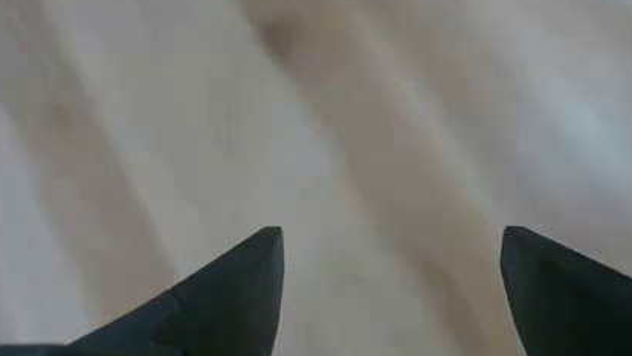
How far does the camera sit from the spot at pixel (170, 188)?
Options: 478 millimetres | 331 millimetres | 230 millimetres | 689 millimetres
230 millimetres
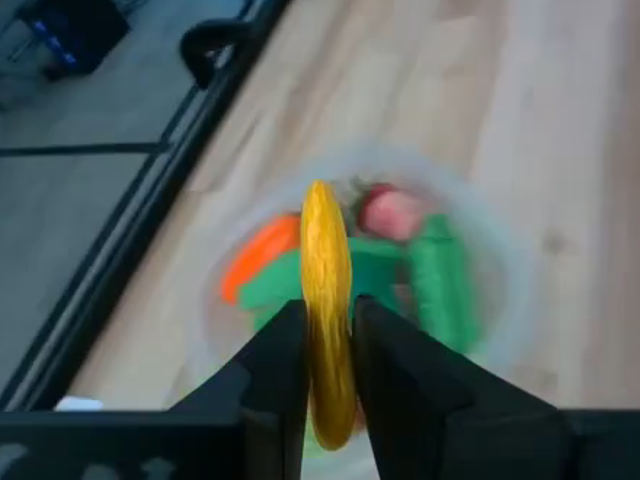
How far does the camera sit from the spot at pixel (34, 154)?
Options: 1319 millimetres | 2652 millimetres
2652 millimetres
